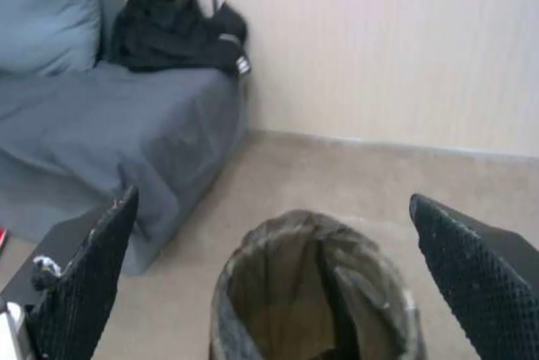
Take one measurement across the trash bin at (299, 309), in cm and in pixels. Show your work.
True size ≈ 24.3 cm
Endpoints: (212, 308), (417, 311)
Size in the image = sqrt((417 - 212)^2 + (311 - 308)^2) = 205 px
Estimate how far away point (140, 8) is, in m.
1.278
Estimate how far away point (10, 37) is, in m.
1.231
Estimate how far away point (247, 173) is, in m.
1.173
